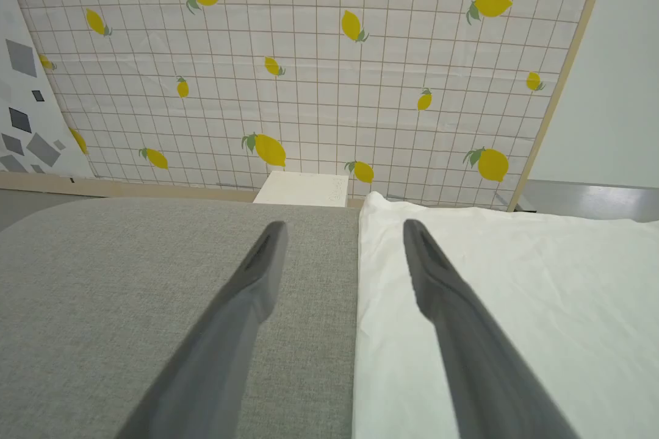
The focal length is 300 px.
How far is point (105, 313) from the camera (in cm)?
20.9
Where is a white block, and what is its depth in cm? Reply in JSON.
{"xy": [302, 187], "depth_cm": 80.1}
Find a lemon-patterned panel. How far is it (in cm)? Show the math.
Location: (311, 91)
Edge pixels: (60, 104), (548, 104)
Size in the image = 548 - 60 = 488 px
Actual size ≈ 127.8 cm
Distance = focal length · actual size / size in the image = 300 · 127.8 / 488 = 78.6 cm
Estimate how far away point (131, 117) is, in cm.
81.5
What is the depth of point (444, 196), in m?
0.862
